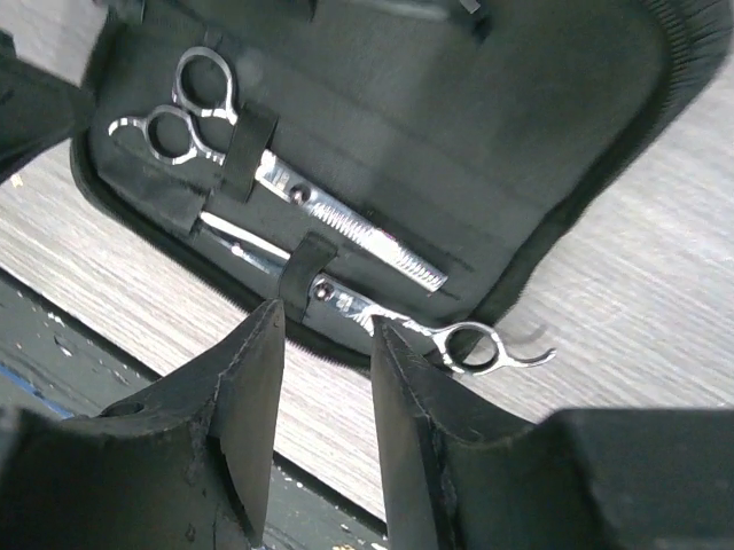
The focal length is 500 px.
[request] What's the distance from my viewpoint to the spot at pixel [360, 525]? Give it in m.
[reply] 0.272 meters
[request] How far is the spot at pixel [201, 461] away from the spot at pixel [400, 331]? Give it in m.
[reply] 0.163 meters
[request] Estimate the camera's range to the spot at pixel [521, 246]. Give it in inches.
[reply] 8.1 inches
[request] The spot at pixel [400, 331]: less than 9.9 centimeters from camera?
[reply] No
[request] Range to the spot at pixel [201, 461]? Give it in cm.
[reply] 6.4 centimeters
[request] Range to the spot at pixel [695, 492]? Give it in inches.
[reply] 1.3 inches
